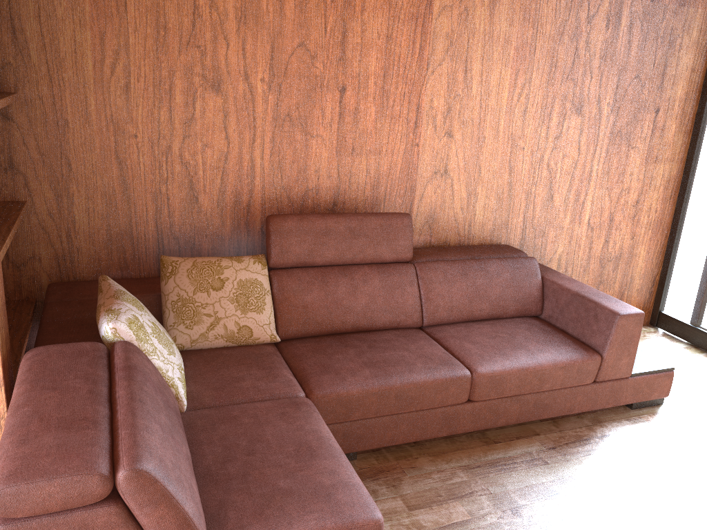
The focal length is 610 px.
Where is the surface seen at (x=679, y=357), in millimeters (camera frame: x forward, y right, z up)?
(3254, 1677, -475)

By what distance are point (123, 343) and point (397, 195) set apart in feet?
4.85

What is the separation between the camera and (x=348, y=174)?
2.67 metres

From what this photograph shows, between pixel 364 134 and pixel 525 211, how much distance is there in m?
0.98

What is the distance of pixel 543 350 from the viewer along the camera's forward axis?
244cm

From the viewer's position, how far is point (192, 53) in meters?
2.29

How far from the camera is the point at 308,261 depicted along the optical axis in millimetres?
2449

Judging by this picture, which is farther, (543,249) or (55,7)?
(543,249)

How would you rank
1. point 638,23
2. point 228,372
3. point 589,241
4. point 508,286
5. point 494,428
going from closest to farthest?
point 228,372 → point 494,428 → point 508,286 → point 638,23 → point 589,241

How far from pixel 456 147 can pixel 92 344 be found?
1.82 meters

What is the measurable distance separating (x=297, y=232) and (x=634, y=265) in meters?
2.12

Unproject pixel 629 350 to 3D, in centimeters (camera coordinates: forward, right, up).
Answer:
(252, 109, -34)

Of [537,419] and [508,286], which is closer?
[537,419]

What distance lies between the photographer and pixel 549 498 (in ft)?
6.71

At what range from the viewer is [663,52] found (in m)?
3.12

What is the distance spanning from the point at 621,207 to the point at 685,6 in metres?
1.04

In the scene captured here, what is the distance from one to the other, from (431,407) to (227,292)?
85 centimetres

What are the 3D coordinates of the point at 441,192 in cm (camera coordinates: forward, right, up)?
(287, 37, 36)

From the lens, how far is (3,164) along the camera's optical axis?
216 cm

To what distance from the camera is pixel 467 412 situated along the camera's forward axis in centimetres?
228

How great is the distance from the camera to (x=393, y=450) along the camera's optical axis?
2.25 metres

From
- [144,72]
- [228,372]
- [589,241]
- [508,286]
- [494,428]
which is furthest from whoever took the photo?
[589,241]

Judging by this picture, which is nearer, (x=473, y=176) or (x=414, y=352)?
(x=414, y=352)
